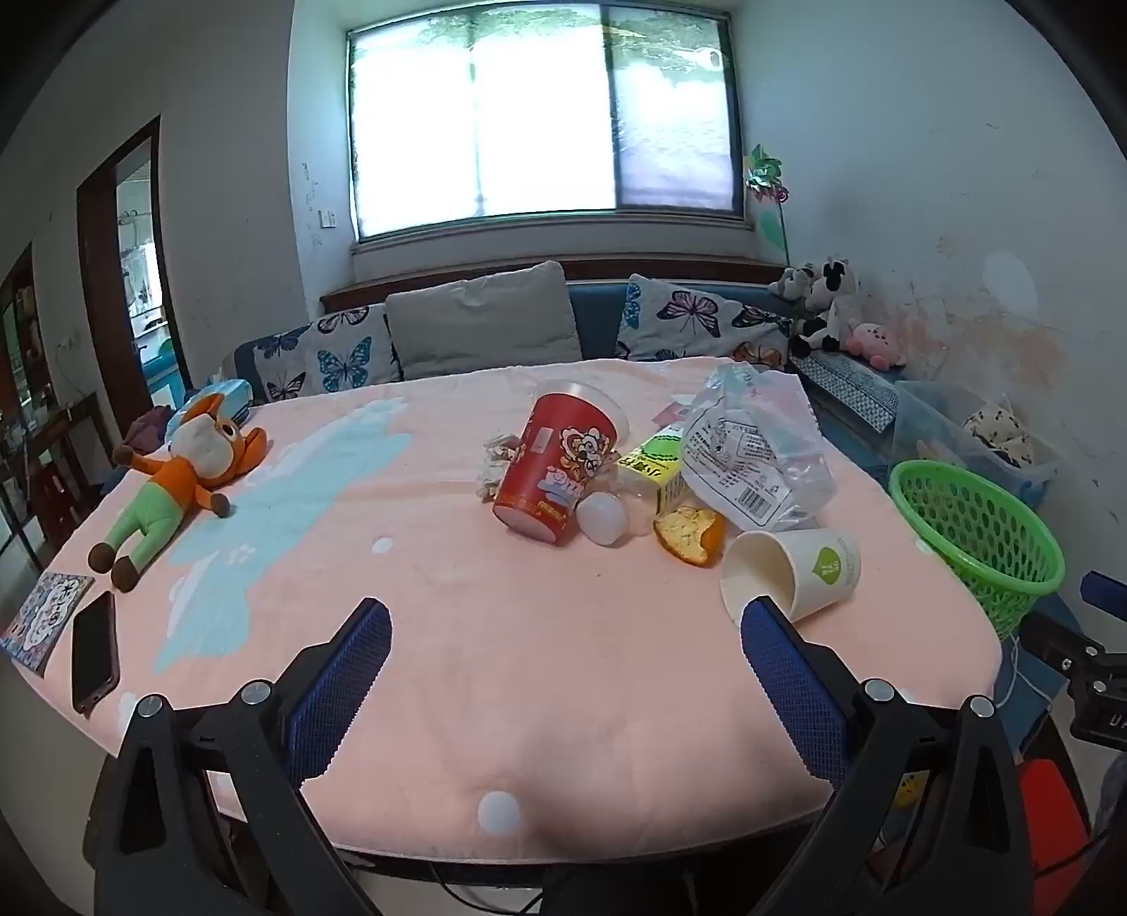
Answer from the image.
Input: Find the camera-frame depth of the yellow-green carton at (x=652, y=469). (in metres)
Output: The camera is 0.353 m from the yellow-green carton at (x=652, y=469).
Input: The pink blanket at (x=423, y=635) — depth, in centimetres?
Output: I'd estimate 27.1 cm.
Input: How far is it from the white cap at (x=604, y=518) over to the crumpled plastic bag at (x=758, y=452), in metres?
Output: The distance is about 0.125 m.
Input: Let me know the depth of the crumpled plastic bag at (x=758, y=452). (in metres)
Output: I'd estimate 0.292 m.
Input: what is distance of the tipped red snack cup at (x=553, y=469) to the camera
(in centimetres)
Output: 32.4 cm.
